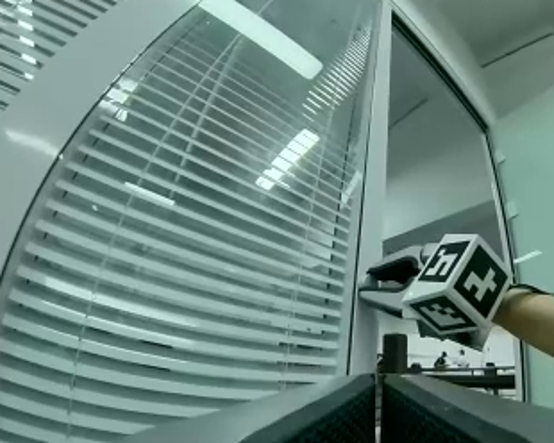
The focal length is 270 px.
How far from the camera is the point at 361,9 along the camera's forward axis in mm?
749

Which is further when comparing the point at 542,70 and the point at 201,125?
the point at 542,70

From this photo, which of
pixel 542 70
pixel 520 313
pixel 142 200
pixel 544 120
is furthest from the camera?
pixel 542 70

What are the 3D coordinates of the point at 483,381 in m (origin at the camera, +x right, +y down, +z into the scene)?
(1.198, 1.009, 1.148)

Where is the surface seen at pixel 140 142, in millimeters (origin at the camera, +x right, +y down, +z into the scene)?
(-164, -92, 325)

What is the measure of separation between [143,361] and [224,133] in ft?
0.94

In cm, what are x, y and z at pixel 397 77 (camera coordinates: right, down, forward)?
(116.6, -157.4, 250.7)

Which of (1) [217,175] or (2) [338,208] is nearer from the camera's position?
(1) [217,175]

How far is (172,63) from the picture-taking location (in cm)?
37.3

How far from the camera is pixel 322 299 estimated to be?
35.4cm

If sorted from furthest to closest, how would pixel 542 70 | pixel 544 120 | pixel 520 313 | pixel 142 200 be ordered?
1. pixel 542 70
2. pixel 544 120
3. pixel 142 200
4. pixel 520 313

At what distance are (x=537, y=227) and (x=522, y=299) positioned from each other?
98.3 cm

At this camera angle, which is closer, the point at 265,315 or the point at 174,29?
the point at 265,315

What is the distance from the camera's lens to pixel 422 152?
7.813 feet

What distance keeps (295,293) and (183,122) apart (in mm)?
263

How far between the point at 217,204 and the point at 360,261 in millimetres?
214

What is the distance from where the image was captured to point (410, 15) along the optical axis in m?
0.98

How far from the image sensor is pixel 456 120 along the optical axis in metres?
2.09

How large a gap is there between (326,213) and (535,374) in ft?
3.41

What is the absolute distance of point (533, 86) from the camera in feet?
4.69

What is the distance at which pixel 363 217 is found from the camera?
422mm

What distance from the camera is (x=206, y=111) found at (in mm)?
377

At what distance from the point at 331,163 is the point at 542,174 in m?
1.12
